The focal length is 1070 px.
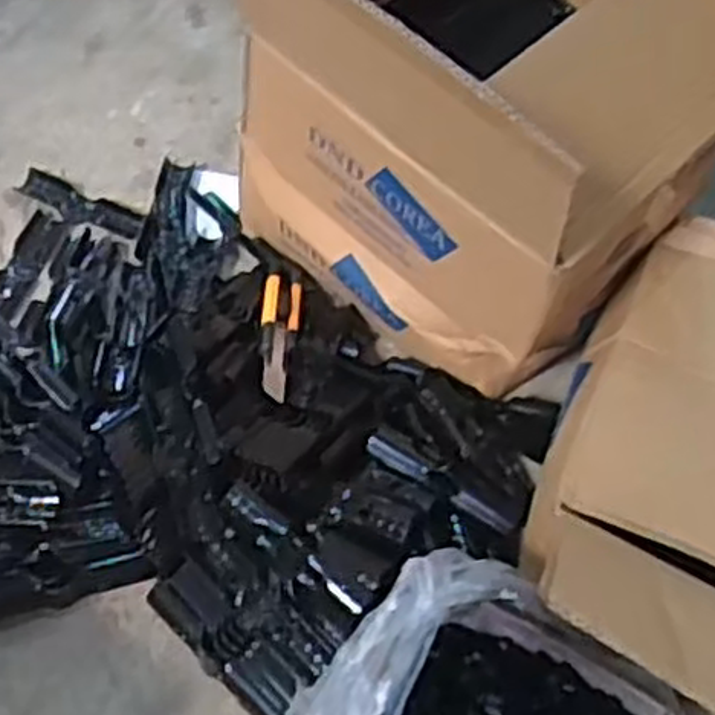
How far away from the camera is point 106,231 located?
99.0cm

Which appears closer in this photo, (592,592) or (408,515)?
(592,592)

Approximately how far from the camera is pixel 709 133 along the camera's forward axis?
789 millimetres

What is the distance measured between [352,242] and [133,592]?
32.1cm

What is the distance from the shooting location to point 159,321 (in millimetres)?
908

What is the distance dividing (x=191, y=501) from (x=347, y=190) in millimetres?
266

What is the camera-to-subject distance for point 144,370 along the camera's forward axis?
86.2cm

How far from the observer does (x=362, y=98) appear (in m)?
0.720

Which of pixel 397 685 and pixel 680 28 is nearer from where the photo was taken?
pixel 397 685

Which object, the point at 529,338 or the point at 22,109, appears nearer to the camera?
the point at 529,338

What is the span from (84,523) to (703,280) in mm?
520

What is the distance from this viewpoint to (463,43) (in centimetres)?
84.9

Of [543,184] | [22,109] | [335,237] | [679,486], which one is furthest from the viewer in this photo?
[22,109]

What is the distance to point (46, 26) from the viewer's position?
1.154m

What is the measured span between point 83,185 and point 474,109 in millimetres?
535

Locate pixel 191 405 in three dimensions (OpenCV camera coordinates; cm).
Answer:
(-12.9, 3.7, 83.7)

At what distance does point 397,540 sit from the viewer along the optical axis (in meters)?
0.801

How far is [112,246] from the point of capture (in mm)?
978

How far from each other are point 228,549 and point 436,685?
178 millimetres

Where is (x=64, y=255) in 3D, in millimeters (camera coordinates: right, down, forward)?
(-267, -93, 969)

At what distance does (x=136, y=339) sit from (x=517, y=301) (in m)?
0.324

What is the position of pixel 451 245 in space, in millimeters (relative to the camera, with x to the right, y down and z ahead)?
(68, -82, 775)

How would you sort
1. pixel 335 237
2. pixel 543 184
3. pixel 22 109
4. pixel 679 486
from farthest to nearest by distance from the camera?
1. pixel 22 109
2. pixel 335 237
3. pixel 679 486
4. pixel 543 184
